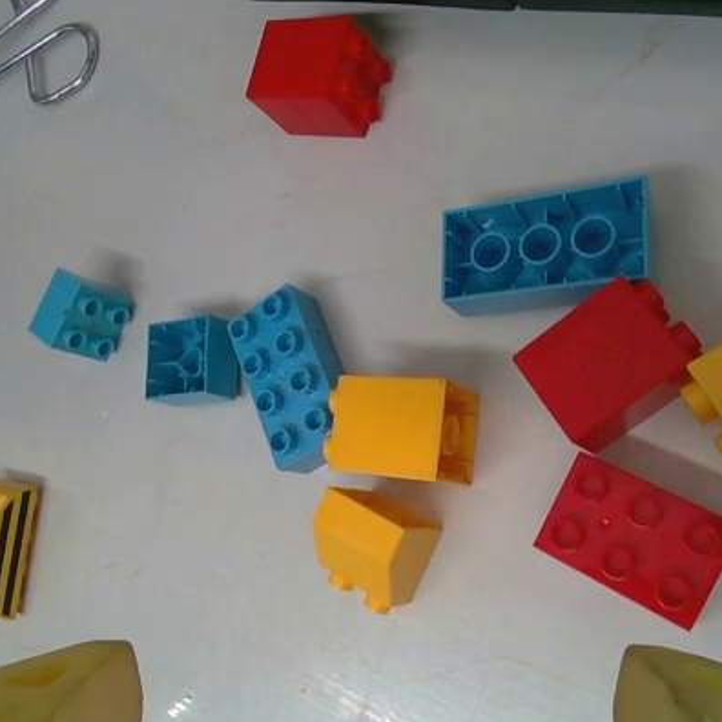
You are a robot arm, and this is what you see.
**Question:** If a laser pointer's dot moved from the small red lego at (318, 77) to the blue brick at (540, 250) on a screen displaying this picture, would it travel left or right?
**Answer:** Right

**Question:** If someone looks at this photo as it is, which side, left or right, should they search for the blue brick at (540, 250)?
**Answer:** Right

